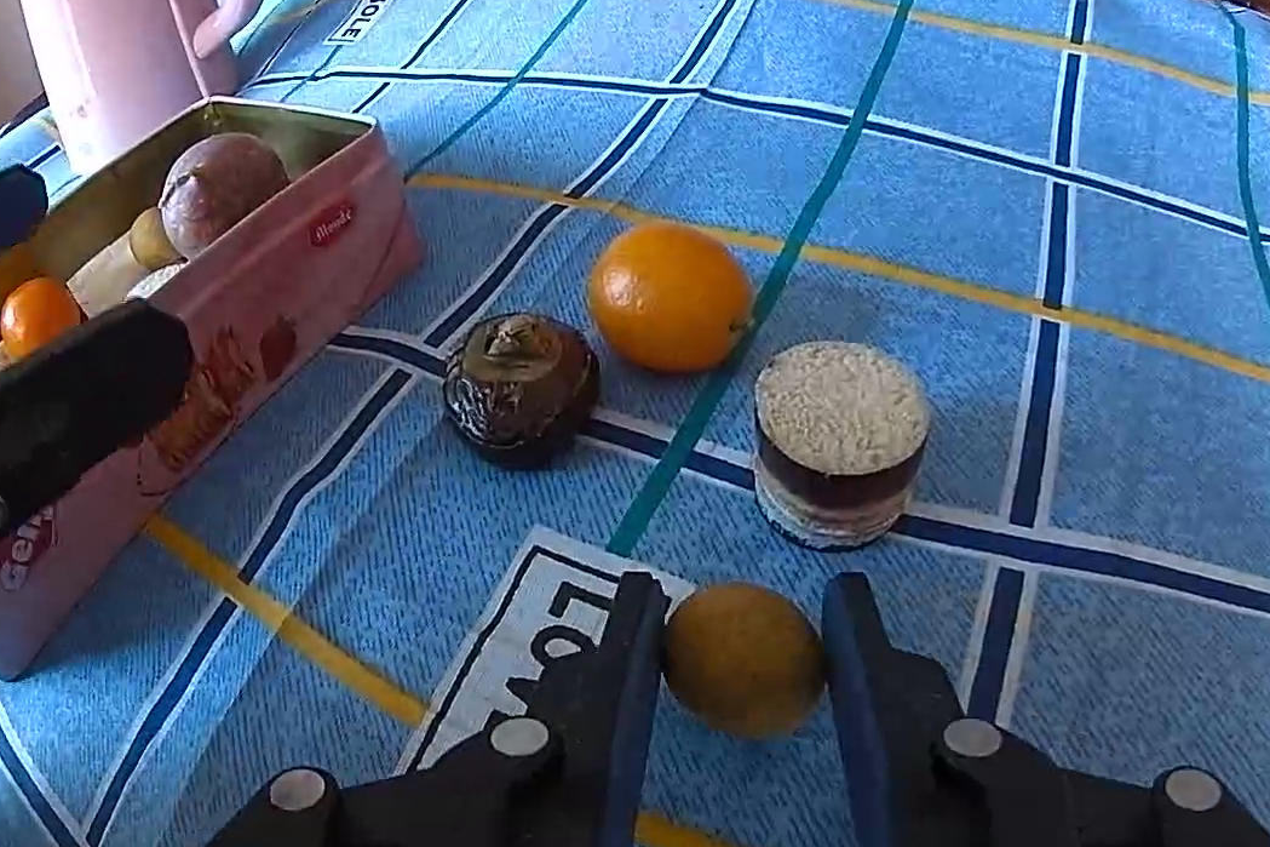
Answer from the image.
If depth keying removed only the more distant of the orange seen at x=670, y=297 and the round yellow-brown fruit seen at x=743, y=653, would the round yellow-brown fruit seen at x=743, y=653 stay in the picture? Yes
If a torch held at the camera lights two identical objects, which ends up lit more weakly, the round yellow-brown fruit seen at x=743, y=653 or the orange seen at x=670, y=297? The orange
